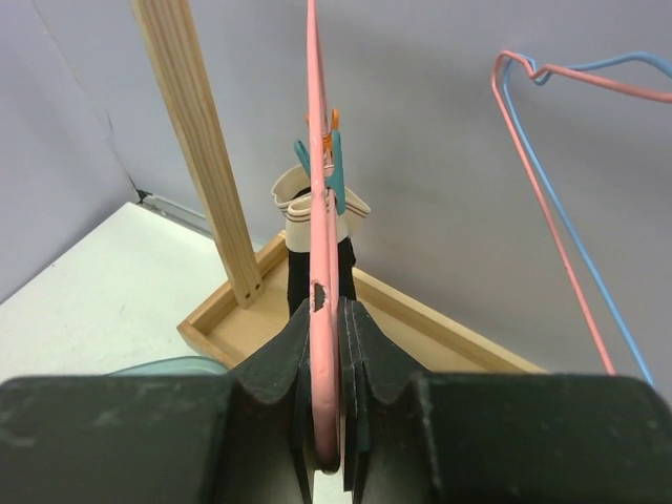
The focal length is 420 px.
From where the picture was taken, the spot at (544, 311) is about 21 inches away.
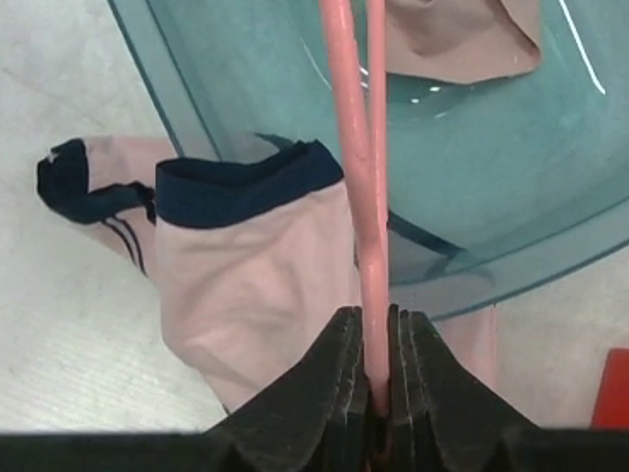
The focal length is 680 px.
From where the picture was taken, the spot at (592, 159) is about 13 inches away.
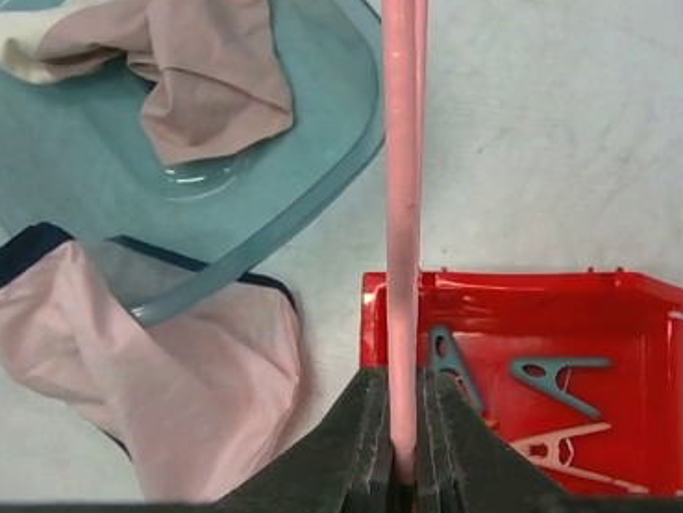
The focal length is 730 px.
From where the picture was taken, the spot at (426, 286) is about 15 inches away.
